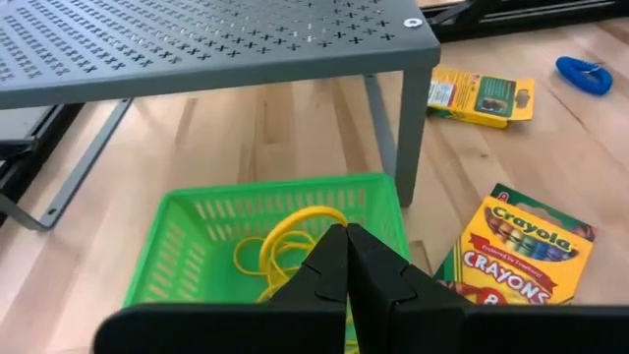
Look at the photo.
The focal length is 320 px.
pixel (114,154) camera range ... 33.6 cm
estimated depth of pixel (186,56) ... 16.9 cm
depth diff pixel (435,29) - pixel (315,186) ... 19.8 cm
pixel (78,88) depth from viewpoint ... 16.5 cm
camera depth of pixel (470,120) ... 31.0 cm
distance between pixel (79,277) and pixel (470,120) ... 36.5 cm
3D distance between pixel (186,56) and pixel (315,186) ... 10.5 cm
distance camera to pixel (79,277) ... 24.3 cm
